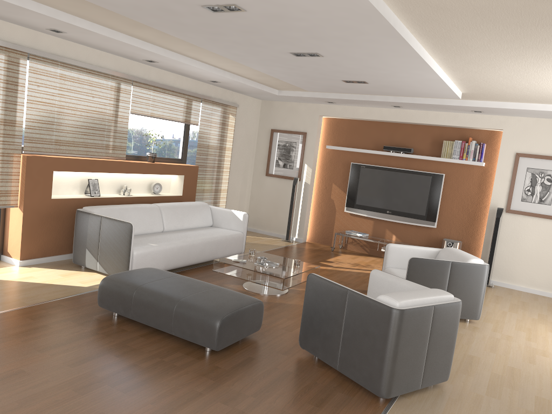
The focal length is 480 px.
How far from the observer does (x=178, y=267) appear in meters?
5.68

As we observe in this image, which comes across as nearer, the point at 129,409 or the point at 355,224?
the point at 129,409

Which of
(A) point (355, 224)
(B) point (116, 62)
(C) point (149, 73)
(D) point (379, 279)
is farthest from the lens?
(A) point (355, 224)

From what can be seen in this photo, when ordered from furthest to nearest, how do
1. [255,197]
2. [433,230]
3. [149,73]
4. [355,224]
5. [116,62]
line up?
[255,197]
[355,224]
[433,230]
[149,73]
[116,62]

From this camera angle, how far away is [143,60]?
6.11 m

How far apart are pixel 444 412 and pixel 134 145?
17.4 ft

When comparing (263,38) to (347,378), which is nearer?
(347,378)

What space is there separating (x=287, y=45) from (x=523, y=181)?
454 centimetres

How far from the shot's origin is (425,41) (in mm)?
3866

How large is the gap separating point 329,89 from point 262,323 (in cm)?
362

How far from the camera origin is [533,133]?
6878 millimetres

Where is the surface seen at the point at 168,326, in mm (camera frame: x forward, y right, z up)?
(3701, -832, -924)

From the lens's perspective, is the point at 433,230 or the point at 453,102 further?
the point at 433,230

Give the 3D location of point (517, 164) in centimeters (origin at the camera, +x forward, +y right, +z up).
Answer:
(697, 353, 62)

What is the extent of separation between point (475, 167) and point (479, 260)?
9.32 ft

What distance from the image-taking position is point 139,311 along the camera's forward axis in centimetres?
384

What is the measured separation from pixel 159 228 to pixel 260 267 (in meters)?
1.61

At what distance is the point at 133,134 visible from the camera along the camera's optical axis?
6.76 meters

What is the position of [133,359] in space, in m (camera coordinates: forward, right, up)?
(3.35, -1.00, -1.07)

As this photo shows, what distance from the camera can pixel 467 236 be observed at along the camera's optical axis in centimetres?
760

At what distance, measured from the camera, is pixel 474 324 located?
5116 millimetres

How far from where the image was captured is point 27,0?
4091 mm

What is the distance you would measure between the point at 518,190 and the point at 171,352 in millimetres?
5693
